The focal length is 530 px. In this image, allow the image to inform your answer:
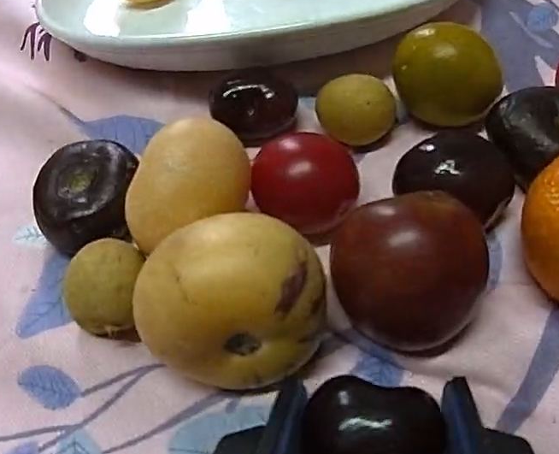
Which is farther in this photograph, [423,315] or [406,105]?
[406,105]

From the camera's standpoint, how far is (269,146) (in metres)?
0.155

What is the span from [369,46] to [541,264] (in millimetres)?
132

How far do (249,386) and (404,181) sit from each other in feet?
0.237

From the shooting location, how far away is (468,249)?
0.117m

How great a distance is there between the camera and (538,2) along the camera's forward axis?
0.764 feet

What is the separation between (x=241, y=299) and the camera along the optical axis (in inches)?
4.20

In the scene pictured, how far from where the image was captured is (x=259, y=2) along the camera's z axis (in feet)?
0.854

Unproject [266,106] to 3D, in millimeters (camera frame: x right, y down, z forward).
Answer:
(-5, -42, 183)

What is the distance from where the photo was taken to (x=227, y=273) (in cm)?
10.7

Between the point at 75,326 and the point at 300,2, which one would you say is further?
the point at 300,2

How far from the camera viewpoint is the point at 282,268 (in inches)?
4.30

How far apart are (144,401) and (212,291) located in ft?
0.156

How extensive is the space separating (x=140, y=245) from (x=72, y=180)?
4.9cm

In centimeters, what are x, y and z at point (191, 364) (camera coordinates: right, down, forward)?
(-2.0, 3.1, 11.5)

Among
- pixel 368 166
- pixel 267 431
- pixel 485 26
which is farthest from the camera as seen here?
pixel 485 26

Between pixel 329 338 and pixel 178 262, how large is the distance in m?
0.048

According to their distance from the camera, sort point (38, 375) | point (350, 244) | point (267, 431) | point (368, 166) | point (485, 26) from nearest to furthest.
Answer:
point (267, 431)
point (350, 244)
point (38, 375)
point (368, 166)
point (485, 26)

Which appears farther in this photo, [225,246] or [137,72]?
[137,72]

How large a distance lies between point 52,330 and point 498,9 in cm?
24.3

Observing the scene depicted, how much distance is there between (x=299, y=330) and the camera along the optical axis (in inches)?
4.51

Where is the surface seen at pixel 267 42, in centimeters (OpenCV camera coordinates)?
(-0.6, -6.8, 18.7)

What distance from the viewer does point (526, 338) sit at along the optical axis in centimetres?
12.6
